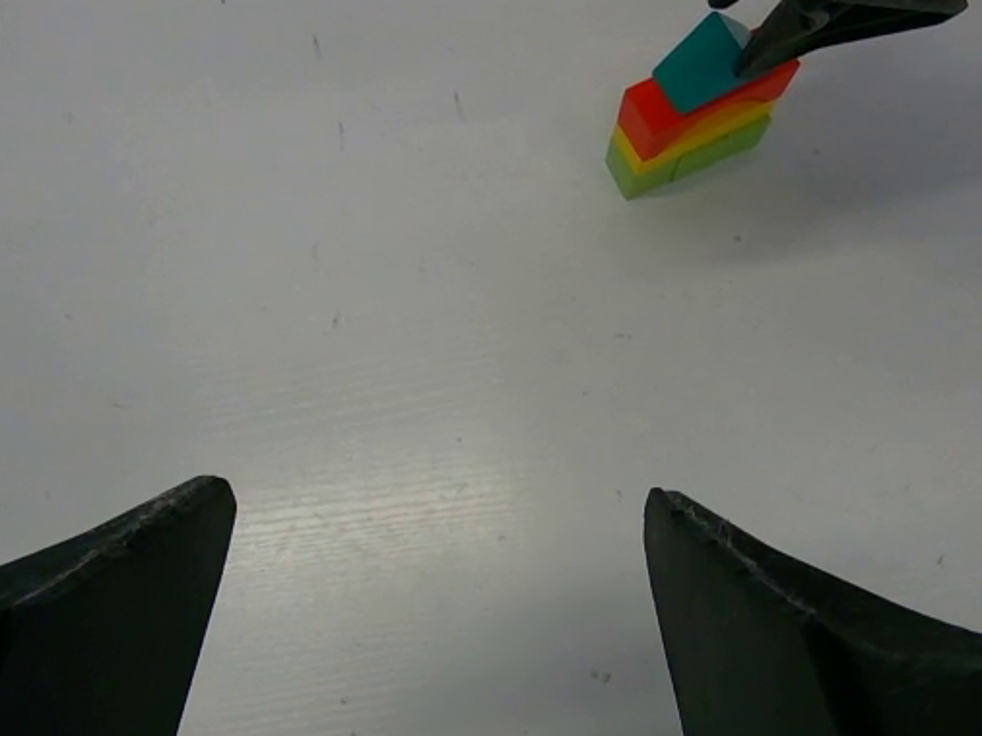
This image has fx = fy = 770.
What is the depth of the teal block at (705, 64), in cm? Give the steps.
Actual span ~ 2.9 cm
Edges: (682, 41), (732, 90)
Span in the image = sqrt((732 - 682)**2 + (90 - 41)**2) = 70 px
Distance from the camera = focal length * actual span / span in the image = 770 * 2.9 / 70 = 31.9 cm
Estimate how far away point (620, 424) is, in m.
0.367
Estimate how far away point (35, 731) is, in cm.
8.5
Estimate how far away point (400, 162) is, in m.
0.400
